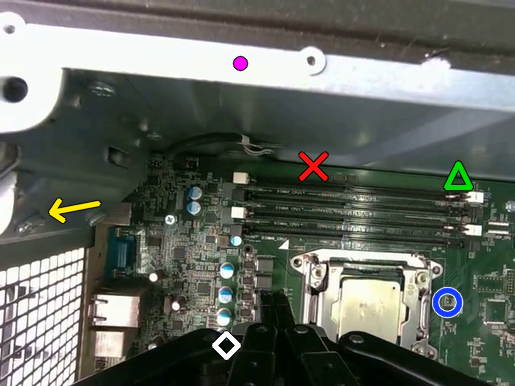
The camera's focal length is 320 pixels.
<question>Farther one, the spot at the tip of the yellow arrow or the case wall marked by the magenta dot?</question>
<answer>spot at the tip of the yellow arrow</answer>
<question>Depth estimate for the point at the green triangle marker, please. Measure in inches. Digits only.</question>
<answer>8.3</answer>
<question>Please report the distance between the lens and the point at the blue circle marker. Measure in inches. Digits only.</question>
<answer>8.5</answer>
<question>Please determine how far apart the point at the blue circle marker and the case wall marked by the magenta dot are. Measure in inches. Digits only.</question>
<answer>9.0</answer>
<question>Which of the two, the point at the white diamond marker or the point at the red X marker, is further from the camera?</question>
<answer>point at the red X marker</answer>
